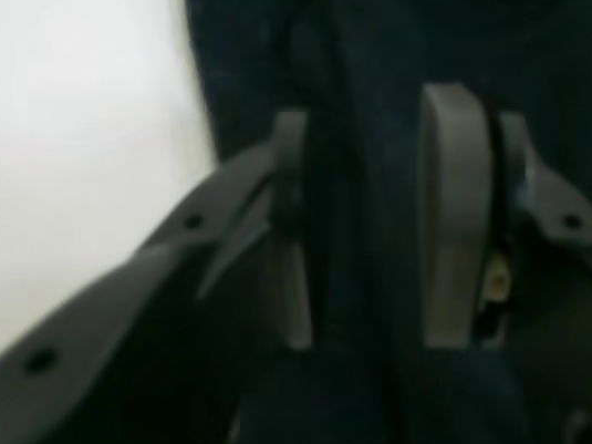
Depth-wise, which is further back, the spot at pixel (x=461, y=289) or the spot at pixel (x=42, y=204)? The spot at pixel (x=42, y=204)
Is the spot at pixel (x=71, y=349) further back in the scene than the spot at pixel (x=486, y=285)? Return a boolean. False
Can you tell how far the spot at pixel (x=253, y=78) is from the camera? 7.1 inches
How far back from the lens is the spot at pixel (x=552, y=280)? 3.1 inches
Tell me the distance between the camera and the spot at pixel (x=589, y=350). 2.8 inches
